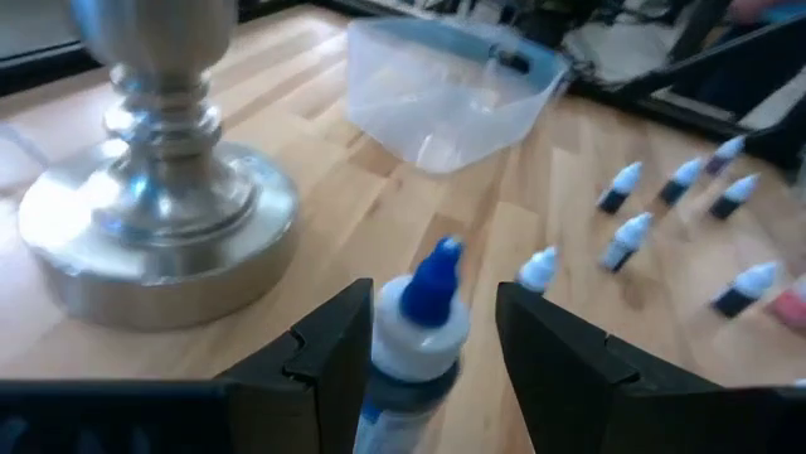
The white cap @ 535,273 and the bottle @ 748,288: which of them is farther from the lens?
The bottle.

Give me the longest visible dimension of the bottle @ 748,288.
4.8 cm.

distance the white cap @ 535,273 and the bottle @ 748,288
17.3 cm.

